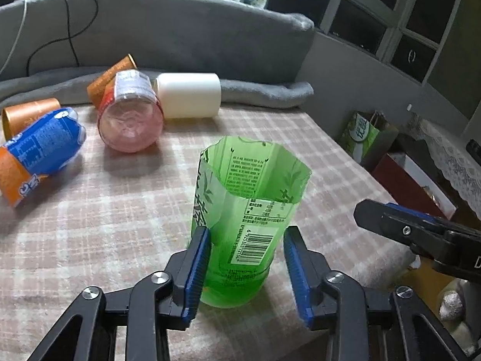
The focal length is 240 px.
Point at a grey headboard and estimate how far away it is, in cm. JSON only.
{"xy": [171, 30], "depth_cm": 35.5}
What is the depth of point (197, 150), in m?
0.32
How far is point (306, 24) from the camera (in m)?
0.45
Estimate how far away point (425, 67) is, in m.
1.39
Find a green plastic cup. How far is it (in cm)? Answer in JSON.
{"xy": [251, 185], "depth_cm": 15.6}
